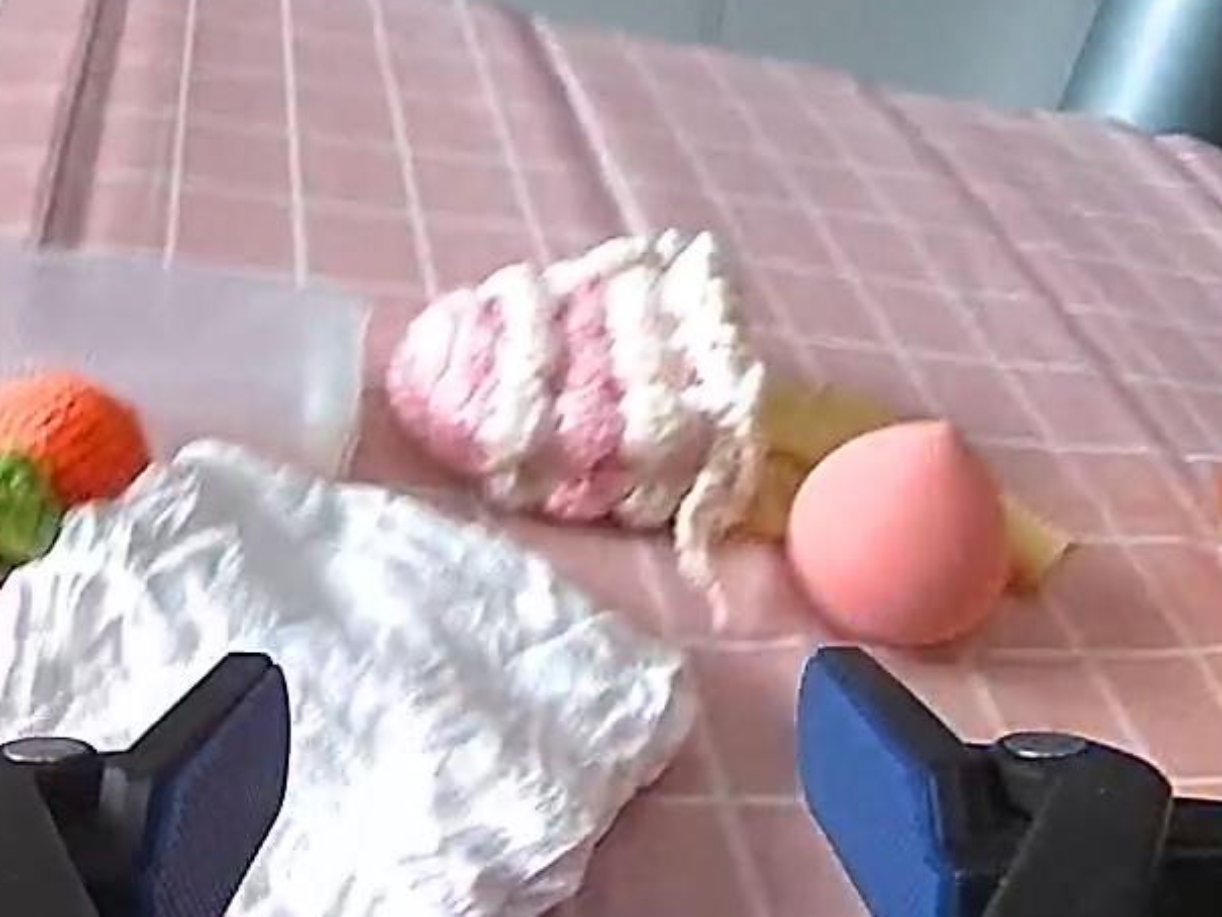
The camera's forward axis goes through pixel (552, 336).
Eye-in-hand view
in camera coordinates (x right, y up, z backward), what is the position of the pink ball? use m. 0.080, -0.045, -0.333
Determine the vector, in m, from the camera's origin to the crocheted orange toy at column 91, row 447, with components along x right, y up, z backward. -0.088, -0.023, -0.285
